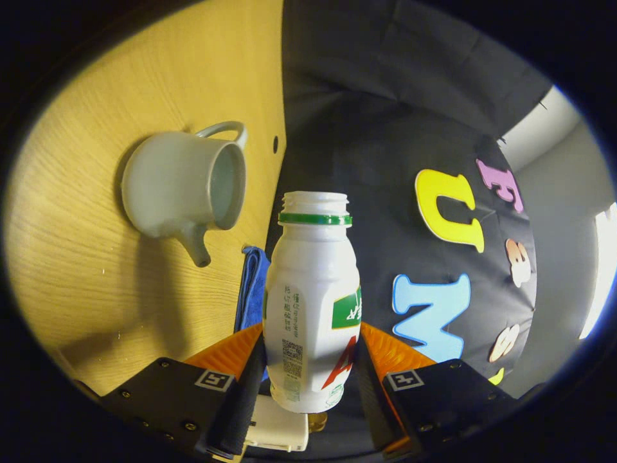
Q: Okay, pixel (x=419, y=325) versus pixel (x=295, y=350): which one's closer to the camera?
[A] pixel (x=419, y=325)
[B] pixel (x=295, y=350)
A: [B]
Q: I need to know: is pixel (x=282, y=325) over 0.06 m from the camera?
[A] No
[B] Yes
A: [B]
Q: Quick one: depth of pixel (x=202, y=122)?
[A] 0.097 m
[B] 0.381 m
[C] 0.192 m
A: [C]
